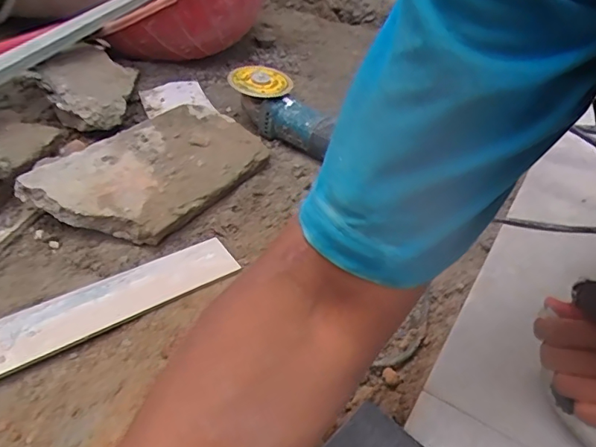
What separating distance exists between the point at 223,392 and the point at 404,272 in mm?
100

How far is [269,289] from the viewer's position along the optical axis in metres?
0.241

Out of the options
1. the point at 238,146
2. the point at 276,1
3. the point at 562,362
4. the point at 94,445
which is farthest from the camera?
the point at 276,1

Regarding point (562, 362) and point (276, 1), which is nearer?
point (562, 362)

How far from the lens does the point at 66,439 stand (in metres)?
0.383

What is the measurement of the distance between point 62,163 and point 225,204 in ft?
0.617

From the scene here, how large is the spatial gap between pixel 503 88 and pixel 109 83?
0.724 metres

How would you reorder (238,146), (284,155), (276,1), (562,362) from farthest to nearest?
(276,1)
(284,155)
(238,146)
(562,362)

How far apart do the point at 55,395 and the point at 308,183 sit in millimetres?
402

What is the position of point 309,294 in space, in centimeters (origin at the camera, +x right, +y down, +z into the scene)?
(0.6, 3.5, 23.9)

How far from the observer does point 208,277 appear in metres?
0.522

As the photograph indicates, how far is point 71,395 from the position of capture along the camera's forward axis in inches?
16.22

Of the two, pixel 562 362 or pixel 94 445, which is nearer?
pixel 562 362

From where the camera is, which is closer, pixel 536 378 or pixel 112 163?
pixel 536 378

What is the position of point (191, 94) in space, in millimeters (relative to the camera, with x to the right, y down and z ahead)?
(-185, -223, 847)

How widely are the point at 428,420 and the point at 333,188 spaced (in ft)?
0.760

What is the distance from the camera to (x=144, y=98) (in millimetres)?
819

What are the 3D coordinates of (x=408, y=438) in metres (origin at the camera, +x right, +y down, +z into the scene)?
(0.078, 0.152, 0.344)

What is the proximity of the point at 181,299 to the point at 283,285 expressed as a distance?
0.285 meters

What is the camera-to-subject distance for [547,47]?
178 mm

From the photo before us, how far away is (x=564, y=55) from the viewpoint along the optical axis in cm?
18.0

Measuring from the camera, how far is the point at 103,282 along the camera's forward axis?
48.6 cm

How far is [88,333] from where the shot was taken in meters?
0.449
